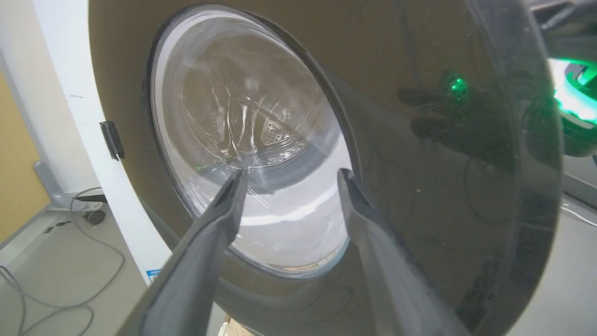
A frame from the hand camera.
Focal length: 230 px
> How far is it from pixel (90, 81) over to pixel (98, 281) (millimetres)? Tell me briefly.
About 629 mm.
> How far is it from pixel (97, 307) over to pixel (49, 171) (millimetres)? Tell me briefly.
About 616 mm.
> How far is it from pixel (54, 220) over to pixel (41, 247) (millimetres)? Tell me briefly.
About 150 mm.
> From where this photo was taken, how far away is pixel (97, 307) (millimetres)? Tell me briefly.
About 578 mm.
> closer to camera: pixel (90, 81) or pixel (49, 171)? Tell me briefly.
Pixel (90, 81), by the look of it.
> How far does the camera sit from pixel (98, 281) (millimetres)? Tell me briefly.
Roughly 648 mm.
